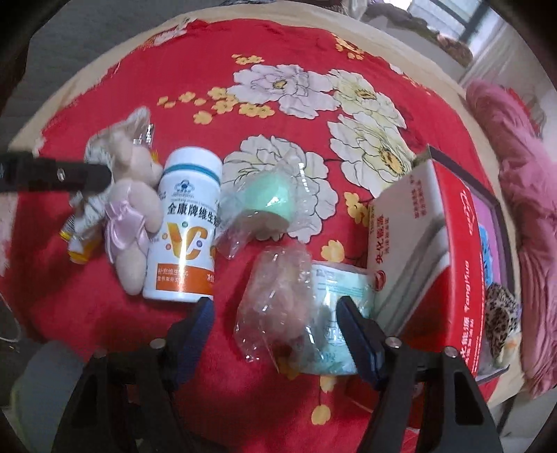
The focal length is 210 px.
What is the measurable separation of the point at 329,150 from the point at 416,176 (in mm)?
105

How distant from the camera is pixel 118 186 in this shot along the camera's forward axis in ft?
0.335

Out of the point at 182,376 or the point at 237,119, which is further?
the point at 237,119

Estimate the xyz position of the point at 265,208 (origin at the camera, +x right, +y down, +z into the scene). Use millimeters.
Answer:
(-7, -21, 128)

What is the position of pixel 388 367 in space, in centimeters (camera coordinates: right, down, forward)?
(4.4, 4.8, 6.4)

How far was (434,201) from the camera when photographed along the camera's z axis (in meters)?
0.108

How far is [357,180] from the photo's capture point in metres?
0.196

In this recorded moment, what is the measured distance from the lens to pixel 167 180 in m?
0.127

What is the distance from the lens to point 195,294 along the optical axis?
0.115 m

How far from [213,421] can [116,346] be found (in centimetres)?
9.2

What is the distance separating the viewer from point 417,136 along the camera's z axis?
26.8 centimetres

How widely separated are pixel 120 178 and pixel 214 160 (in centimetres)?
7.1

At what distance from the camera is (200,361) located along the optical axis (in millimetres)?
123

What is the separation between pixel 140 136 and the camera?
0.111 meters

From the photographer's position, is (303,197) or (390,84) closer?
(303,197)

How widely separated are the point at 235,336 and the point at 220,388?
4.2cm

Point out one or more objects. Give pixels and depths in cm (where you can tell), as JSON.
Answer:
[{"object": "pale blue packet", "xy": [330, 290], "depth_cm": 13.6}, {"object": "bear", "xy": [130, 209], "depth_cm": 9.9}, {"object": "dark-framed tray", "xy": [501, 223]}, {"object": "white vitamin bottle", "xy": [188, 230], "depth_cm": 12.0}, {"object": "crinkled clear bag", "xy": [274, 299]}]

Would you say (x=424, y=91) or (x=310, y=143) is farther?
(x=424, y=91)
